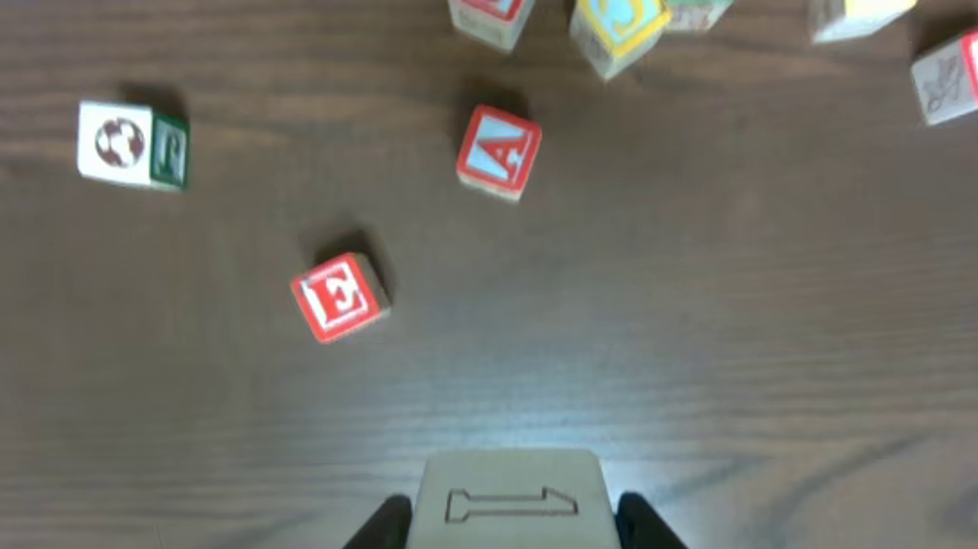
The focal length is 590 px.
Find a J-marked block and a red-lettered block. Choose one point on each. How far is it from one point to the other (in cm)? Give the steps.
J-marked block: pixel (133, 142), depth ≈ 24.5 cm
Red-lettered block: pixel (341, 298), depth ≈ 25.1 cm
Difference in the image plane ≈ 11.0 cm
Depth difference = 25.1 - 24.5 = 0.6 cm
Total distance = √(difference in the image plane² + depth difference²) = √(11.0² + 0.6²) = 11.0 cm
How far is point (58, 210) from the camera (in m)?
0.278
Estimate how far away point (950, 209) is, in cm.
27.7
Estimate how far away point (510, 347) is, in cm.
28.4
